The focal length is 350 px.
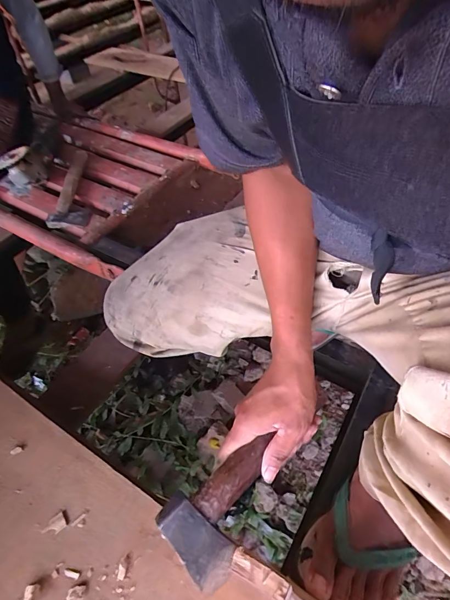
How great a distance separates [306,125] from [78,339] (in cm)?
176.4

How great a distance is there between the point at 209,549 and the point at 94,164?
924 millimetres

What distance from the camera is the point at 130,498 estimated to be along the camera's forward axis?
1.429ft

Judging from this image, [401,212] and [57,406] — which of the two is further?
[57,406]

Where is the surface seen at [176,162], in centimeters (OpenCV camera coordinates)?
(-13.1, -37.6, 95.5)

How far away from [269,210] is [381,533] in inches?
15.54

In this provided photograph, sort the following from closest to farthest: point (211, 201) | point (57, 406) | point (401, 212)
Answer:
point (401, 212), point (57, 406), point (211, 201)

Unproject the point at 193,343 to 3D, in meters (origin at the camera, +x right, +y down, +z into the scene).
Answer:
(-0.044, 0.062, 0.502)

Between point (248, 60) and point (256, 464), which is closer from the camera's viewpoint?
point (248, 60)

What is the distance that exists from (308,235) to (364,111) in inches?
9.34

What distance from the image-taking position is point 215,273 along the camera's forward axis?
0.478 meters

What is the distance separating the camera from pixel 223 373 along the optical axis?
5.177ft

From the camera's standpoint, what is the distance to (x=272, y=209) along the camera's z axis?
1.291 ft

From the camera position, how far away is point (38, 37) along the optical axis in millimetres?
991

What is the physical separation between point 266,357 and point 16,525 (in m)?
1.273

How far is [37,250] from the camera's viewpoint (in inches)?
71.39

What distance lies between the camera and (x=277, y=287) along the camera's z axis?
0.400 metres

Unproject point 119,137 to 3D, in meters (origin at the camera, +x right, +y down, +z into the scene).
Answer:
(-0.314, -0.486, 1.047)

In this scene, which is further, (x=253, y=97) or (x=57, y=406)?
(x=57, y=406)

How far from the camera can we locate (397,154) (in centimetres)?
16.2

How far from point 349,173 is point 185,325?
343 mm

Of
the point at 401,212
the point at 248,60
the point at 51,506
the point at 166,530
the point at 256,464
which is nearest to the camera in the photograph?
the point at 401,212

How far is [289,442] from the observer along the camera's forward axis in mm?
361
